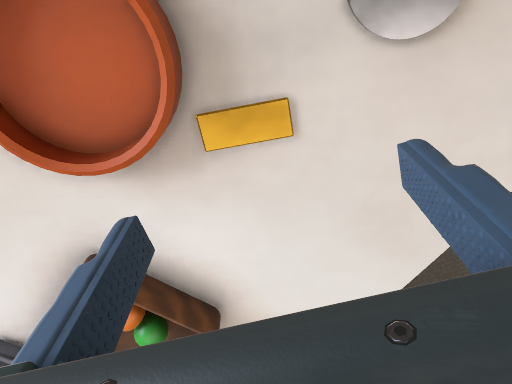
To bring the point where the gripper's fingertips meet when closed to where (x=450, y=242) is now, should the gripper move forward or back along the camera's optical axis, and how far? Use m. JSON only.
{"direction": "back", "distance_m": 0.041}

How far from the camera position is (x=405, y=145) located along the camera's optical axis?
13.7cm

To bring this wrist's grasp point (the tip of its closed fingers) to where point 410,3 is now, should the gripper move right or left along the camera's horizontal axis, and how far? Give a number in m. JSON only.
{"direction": "right", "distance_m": 0.080}

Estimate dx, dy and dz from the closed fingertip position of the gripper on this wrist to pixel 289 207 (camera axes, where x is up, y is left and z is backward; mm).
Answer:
(-8, -20, -111)

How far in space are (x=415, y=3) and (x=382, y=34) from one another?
0.022m

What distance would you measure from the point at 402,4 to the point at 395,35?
1.6 centimetres

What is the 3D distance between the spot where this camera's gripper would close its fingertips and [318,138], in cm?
10.2

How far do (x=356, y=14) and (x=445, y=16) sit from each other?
0.050 m

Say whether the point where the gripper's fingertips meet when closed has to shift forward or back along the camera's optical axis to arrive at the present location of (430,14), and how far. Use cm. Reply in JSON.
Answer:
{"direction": "forward", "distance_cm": 4.8}

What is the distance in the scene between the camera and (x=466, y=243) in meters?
0.099

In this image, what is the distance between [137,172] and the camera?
250 millimetres

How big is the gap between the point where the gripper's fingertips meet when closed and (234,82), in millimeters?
101

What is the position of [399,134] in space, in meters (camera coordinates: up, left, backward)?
(0.038, -0.095, -0.238)

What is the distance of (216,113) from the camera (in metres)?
0.228

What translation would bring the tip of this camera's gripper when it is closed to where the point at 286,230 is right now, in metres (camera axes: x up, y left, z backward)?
(-0.025, -0.019, -0.121)

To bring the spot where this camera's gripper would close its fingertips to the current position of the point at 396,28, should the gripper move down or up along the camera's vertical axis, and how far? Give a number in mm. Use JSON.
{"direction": "up", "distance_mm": 96}

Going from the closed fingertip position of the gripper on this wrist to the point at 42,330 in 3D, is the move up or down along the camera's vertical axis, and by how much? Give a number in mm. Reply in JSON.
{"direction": "down", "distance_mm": 36}

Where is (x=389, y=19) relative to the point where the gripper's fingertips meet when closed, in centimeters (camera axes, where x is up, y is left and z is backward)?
(10.0, -7.0, -4.9)

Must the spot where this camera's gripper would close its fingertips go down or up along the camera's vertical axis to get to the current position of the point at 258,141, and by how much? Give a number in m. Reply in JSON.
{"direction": "up", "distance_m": 0.037}

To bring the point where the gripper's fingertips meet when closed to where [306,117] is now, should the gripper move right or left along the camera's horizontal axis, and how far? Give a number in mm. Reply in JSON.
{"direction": "right", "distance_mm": 28}
